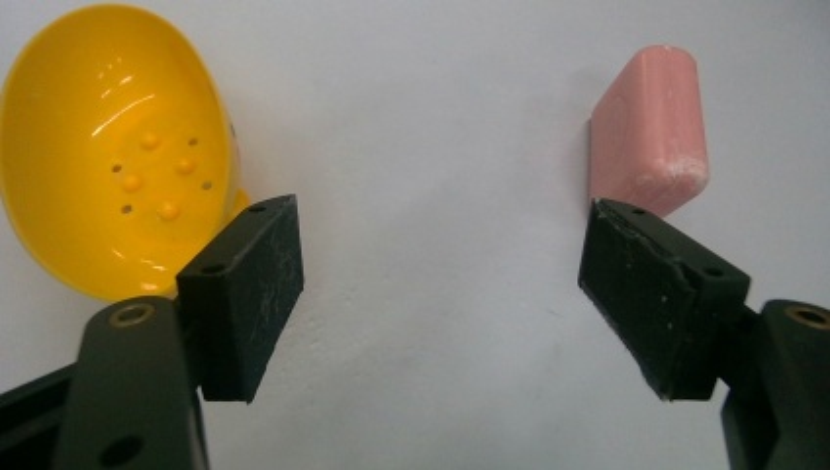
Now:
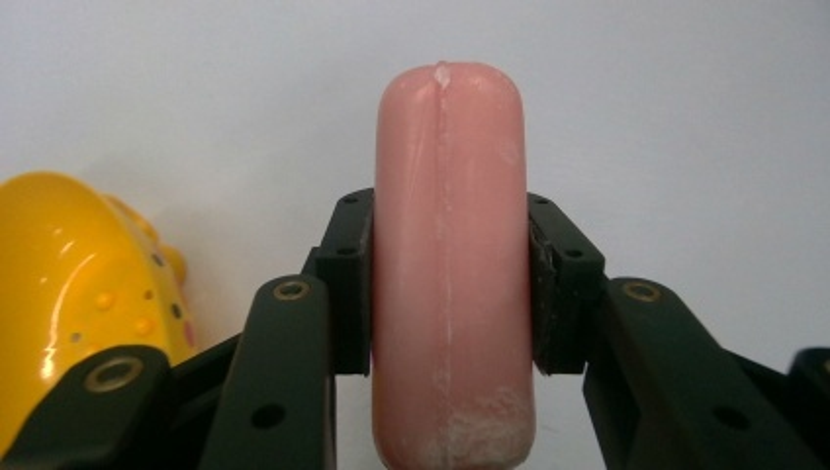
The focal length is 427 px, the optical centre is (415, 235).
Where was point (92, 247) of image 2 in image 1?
[149, 89]
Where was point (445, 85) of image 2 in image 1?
moved
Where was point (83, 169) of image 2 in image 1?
hidden
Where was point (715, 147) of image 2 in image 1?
hidden
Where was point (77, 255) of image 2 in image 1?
[133, 93]
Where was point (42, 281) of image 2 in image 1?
[97, 106]
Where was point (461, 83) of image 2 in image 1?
moved
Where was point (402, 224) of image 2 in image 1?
moved
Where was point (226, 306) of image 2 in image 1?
[260, 178]
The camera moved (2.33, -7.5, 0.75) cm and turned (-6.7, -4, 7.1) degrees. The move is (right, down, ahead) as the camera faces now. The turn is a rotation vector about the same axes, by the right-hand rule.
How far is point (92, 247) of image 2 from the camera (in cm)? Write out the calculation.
Same point in image 1: (149, 89)
Lens distortion: small
Without the rotation = (149, 89) rotated by (6.7, 4, -7.1) degrees = (160, 71)
Shift in y = 71 - 247 = -176 px
Pixels from centre = 71 - 235 = -164 px
Depth = (focal length × move down - pixels from centre × move ahead) / shift = (427 × (-7.5) - (-164) × 0.75) / (-176) = (-3202.5 - (-123)) / (-176) = -3079.5 / (-176) = 17.5 cm
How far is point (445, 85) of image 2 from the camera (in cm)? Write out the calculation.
Same point in image 1: it moved, so can't triangulate
Estimated depth ≈ 7.1 cm
